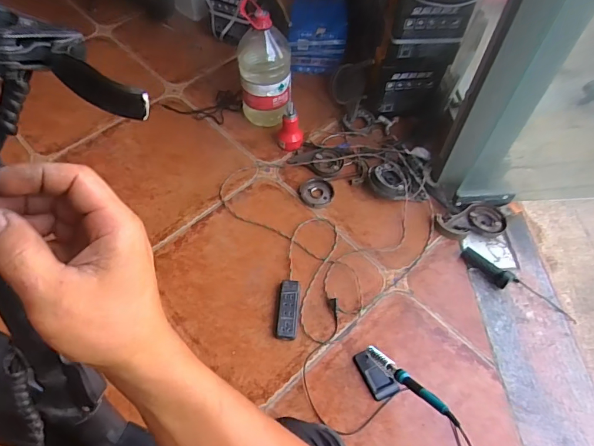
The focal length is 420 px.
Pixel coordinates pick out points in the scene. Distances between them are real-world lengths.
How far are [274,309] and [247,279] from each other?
0.329ft

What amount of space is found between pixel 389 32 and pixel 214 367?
94.2 centimetres

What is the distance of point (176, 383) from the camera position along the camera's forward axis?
0.765 feet

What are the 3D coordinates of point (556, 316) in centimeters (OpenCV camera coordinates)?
(59.5, 21.5, 100.1)

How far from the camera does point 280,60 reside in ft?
3.827

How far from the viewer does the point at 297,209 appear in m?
1.166

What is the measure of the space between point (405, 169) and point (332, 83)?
0.436 metres

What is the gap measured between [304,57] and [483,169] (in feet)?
2.228

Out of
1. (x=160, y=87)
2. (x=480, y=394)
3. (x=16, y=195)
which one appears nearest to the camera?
(x=16, y=195)

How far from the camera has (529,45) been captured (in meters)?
0.785

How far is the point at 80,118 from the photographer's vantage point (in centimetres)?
127.9

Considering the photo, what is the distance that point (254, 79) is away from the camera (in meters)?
1.206

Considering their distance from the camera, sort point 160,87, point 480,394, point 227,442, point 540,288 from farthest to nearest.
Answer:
1. point 160,87
2. point 540,288
3. point 480,394
4. point 227,442

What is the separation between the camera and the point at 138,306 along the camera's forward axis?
22.5 centimetres

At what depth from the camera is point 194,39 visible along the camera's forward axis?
1.553 m

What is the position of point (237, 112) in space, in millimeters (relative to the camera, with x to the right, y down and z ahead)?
(-190, -352, 1345)

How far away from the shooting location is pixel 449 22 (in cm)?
108.9

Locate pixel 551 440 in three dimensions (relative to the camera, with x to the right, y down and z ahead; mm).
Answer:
(507, 434, 871)

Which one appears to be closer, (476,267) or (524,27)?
(524,27)

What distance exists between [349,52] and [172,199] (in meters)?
0.733

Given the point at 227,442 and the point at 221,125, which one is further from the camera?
the point at 221,125

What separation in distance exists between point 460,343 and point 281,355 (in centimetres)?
40.1
